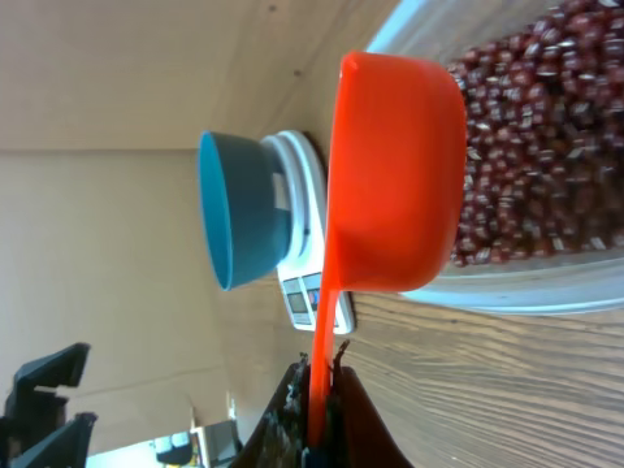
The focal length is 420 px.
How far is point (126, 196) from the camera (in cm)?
111.3
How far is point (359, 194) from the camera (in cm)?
8.8
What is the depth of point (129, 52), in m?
0.649
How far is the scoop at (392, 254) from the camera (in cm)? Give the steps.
Real size ≈ 2.8 cm
Opposite edges: (325, 248), (446, 259)
Apparent size = √((446 − 325)² + (259 − 248)²) = 121 px
Depth = focal length × real size ÷ apparent size = 420 × 2.8 ÷ 121 = 9.7 cm
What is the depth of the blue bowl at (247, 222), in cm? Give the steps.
Real size ≈ 13.8 cm
Opposite edges: (234, 136), (256, 278)
Apparent size = √((256 − 234)² + (278 − 136)²) = 144 px
Depth = focal length × real size ÷ apparent size = 420 × 13.8 ÷ 144 = 40.2 cm
